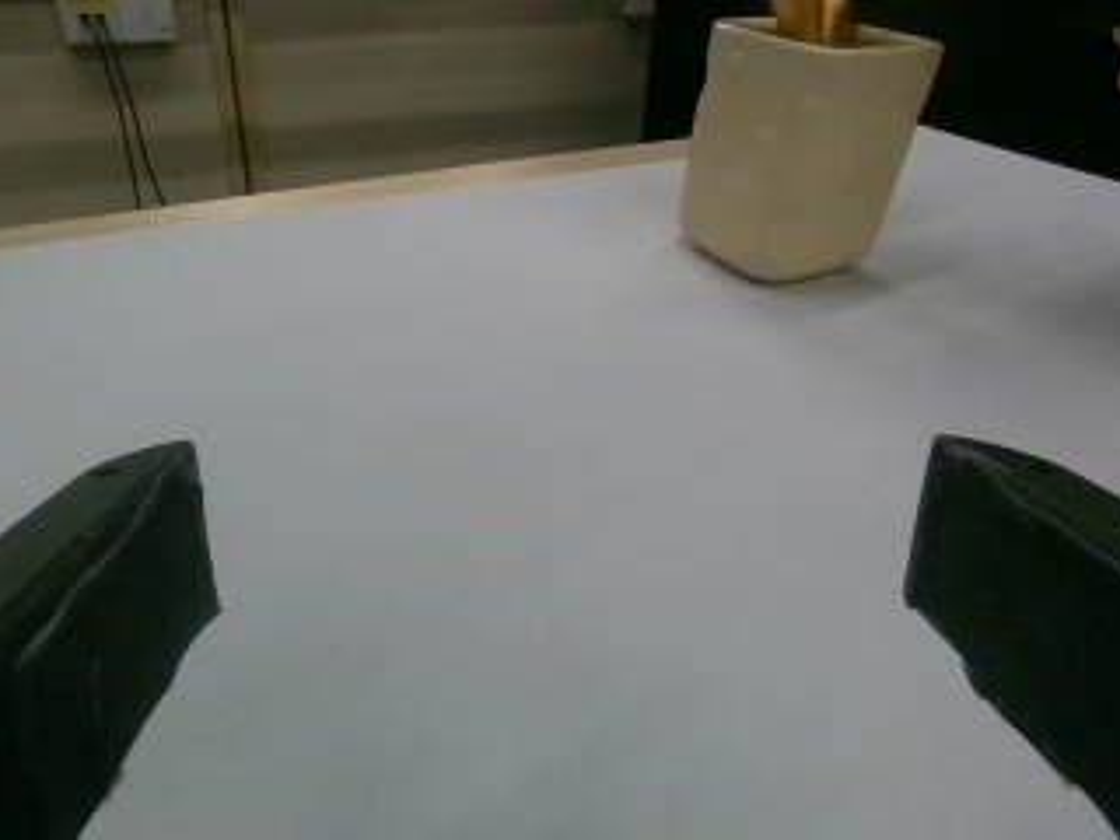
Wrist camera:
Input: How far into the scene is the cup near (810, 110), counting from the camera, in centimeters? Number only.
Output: 32.4
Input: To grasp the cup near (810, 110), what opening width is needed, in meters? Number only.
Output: 0.098
